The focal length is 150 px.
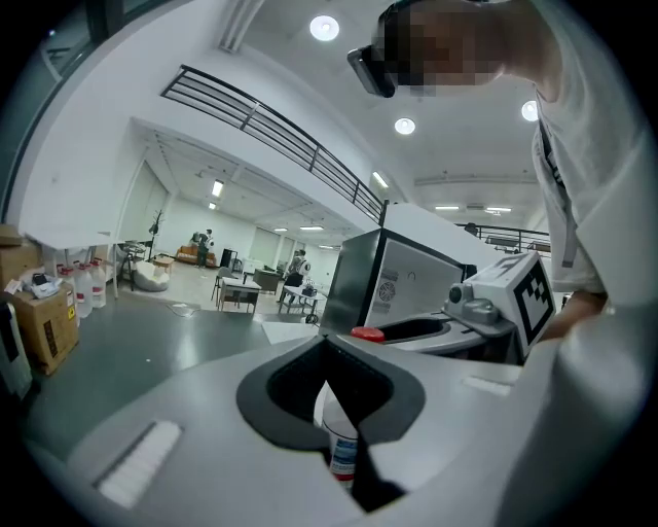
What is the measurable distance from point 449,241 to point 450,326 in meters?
4.490

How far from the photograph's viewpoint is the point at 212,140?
5.253 ft

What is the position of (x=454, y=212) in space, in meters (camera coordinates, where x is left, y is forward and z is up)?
(-6.679, 6.405, 2.422)

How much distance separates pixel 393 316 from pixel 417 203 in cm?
802.5

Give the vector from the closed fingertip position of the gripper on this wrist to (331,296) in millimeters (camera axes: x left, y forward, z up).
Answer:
(-23, 542, -105)

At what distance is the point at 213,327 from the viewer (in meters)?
1.650

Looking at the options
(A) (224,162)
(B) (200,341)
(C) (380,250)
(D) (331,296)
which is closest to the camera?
(C) (380,250)

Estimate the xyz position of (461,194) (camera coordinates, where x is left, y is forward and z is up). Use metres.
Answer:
(-6.030, 5.247, 2.907)

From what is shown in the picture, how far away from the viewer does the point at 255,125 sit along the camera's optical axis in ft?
6.883

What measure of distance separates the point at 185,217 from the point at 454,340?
292.25 inches

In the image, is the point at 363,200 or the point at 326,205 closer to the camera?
the point at 326,205

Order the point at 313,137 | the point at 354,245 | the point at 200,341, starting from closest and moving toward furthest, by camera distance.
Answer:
the point at 354,245
the point at 200,341
the point at 313,137

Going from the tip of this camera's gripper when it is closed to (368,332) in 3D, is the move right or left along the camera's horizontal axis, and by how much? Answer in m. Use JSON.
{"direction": "right", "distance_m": 0.036}

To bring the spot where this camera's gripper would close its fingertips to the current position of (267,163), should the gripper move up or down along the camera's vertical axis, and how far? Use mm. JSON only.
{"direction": "up", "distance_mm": 1643}

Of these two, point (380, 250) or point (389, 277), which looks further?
point (389, 277)

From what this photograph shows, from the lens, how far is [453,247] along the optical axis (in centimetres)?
323.2

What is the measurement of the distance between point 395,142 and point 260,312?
6.352m

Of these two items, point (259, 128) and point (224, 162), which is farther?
point (224, 162)

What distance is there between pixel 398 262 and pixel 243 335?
201.7cm

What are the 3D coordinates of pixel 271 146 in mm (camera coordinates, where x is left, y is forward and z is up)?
(935, 2346, 2026)

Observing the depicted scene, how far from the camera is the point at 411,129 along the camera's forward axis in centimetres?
293.4

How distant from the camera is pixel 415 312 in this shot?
633 mm

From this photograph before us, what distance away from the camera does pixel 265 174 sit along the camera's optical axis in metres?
2.328

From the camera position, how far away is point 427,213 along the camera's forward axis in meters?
3.927

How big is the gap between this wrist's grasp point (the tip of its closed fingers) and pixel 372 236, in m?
0.374

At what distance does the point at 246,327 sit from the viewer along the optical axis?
1971 mm

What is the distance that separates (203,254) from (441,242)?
8.322 meters
